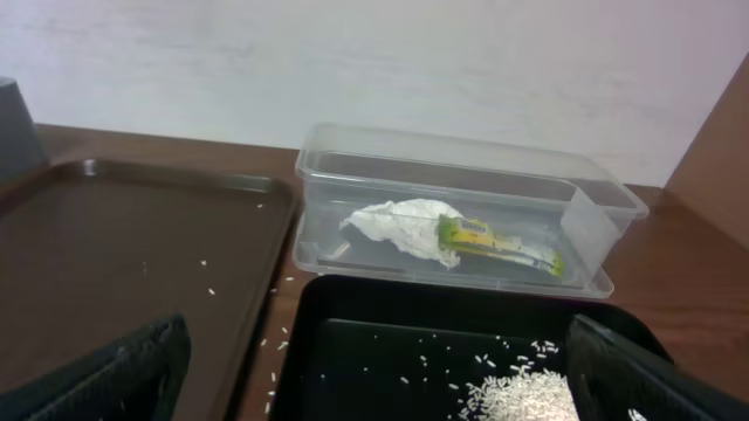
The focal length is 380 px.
Prompt: Check whether the black tray located at column 386, row 339 lies right of the TCP. Return a boolean.
Response: True

Prompt: gripper has to go left to reach the brown tray located at column 129, row 244? Return a boolean.
Response: True

Prompt: How far is the rice located at column 522, row 397 from the end of the gripper fingers? Reply in plain English.
Response: It measures 228 millimeters.

Prompt: side-to-side offset of the tissue located at column 398, row 220 from fingertips
Reply in plain English.
Response: For the tissue located at column 398, row 220: 26 millimeters right.

